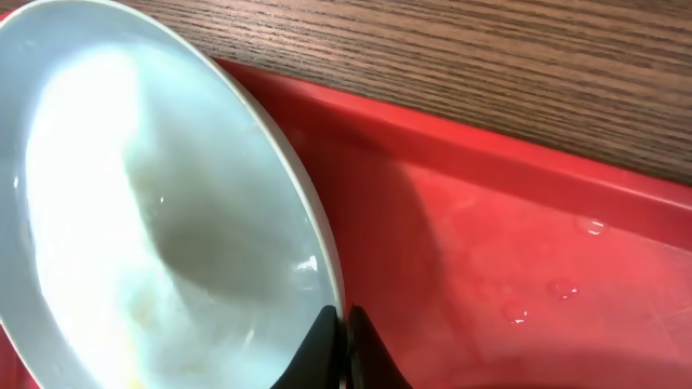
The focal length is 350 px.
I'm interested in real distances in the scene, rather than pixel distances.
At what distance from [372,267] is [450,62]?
0.071 m

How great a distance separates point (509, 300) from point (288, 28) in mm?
116

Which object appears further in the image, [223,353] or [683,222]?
[223,353]

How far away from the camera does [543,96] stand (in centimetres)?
10.0

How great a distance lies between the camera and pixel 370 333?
7.4 cm

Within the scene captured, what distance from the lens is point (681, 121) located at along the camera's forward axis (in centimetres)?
9.1

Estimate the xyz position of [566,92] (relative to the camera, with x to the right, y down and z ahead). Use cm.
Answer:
(6.3, -2.9, 9.8)

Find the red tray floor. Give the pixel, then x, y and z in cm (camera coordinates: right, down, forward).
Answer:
(541, 269), at (6.0, 2.3, 10.5)

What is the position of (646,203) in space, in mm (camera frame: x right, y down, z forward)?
(74, 3, 85)

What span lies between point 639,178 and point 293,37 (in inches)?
4.26

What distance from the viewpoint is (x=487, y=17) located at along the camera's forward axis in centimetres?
10.2

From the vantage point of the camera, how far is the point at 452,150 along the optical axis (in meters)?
0.097

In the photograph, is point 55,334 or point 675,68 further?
point 55,334

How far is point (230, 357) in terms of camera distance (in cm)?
13.2

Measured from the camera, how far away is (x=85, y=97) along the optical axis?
0.132 m

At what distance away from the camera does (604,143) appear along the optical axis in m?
0.097

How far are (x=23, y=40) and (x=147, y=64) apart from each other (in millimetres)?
46

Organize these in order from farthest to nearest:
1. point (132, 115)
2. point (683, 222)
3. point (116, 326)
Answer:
1. point (116, 326)
2. point (132, 115)
3. point (683, 222)
